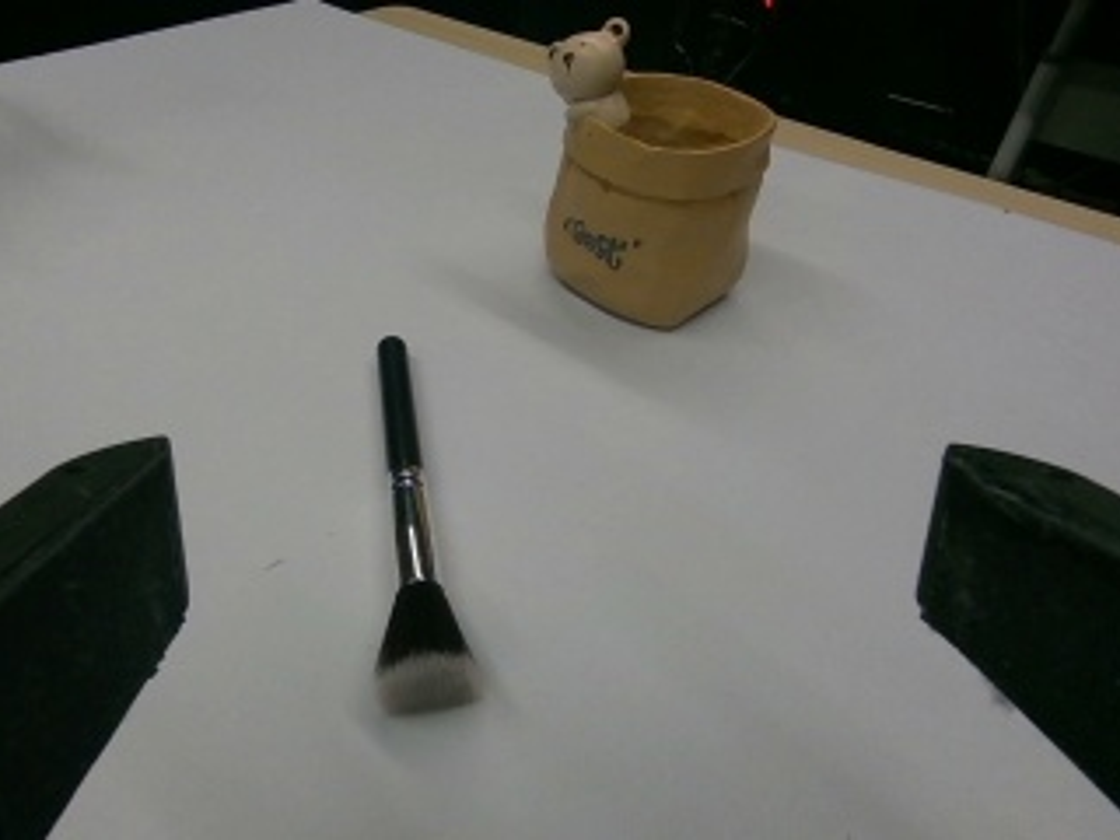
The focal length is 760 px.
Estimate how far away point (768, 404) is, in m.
0.278
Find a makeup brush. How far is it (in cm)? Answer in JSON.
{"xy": [428, 663], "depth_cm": 18.1}
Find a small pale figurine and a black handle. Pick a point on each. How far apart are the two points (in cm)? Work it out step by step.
Small pale figurine: at (586, 57), depth ≈ 27.0 cm
Black handle: at (400, 435), depth ≈ 25.3 cm
Offset in the image plane ≈ 14.9 cm
Depth offset = 27.0 - 25.3 = 1.7 cm
Distance = √(offset in the image plane² + depth offset²) = √(14.9² + 1.7²) = 15.0 cm
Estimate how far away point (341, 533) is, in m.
0.235
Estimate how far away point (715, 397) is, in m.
0.282
